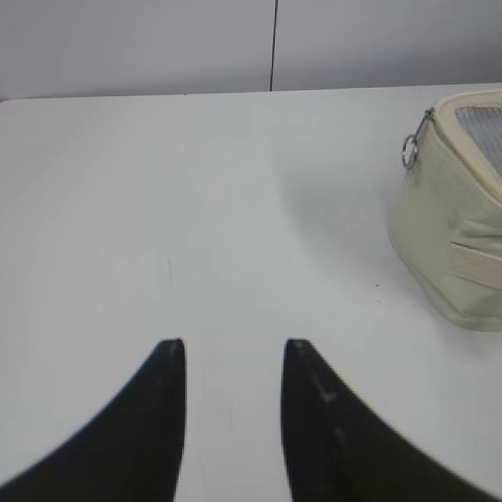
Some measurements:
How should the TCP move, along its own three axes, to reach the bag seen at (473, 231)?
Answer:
18.3 centimetres to the right, then 6.1 centimetres down, then 26.3 centimetres forward.
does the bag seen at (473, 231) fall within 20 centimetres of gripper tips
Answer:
No.
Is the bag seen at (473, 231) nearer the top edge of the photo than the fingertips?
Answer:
Yes.
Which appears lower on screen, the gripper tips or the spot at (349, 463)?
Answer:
The spot at (349, 463).
